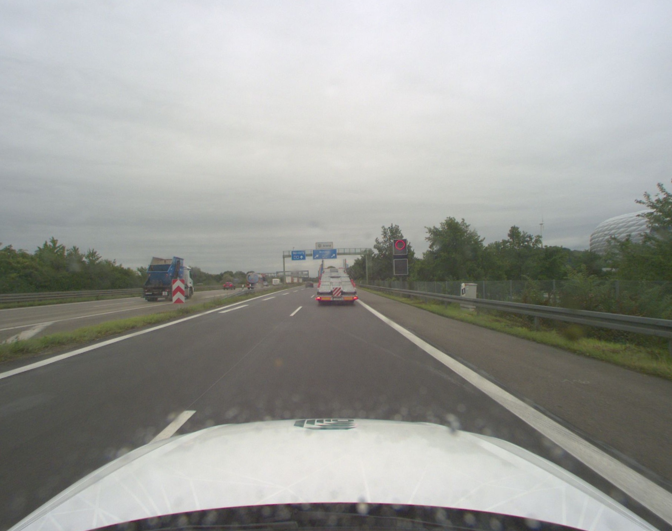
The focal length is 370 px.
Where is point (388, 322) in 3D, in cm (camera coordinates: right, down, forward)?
(187, 206, 1340)

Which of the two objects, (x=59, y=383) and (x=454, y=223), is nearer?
(x=59, y=383)

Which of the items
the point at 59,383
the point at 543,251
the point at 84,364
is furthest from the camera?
the point at 543,251

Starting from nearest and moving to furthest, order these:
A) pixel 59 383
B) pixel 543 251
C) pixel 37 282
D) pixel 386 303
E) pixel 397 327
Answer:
1. pixel 59 383
2. pixel 397 327
3. pixel 386 303
4. pixel 37 282
5. pixel 543 251

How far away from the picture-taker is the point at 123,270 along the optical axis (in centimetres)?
4721

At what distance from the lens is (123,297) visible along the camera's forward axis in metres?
37.0

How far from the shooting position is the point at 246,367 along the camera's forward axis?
6.46 metres

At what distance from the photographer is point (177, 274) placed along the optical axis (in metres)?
31.7

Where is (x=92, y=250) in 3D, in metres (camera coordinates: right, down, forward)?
(-30.23, -1.82, 44.01)

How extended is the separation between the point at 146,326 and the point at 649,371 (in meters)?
13.4

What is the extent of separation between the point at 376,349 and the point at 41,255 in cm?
3860

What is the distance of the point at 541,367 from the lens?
646 centimetres

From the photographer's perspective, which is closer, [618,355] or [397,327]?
[618,355]

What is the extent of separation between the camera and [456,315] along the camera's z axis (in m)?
15.0

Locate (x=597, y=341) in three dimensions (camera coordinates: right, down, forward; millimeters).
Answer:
(5782, 1667, 8387)

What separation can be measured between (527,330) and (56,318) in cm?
1903

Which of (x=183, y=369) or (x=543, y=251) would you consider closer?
(x=183, y=369)

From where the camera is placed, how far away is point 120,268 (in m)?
46.7

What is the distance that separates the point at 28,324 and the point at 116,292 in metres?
30.3

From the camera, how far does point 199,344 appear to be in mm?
8851

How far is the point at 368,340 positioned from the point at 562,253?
68498 mm

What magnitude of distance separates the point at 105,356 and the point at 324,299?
1491 centimetres

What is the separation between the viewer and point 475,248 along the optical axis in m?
47.5
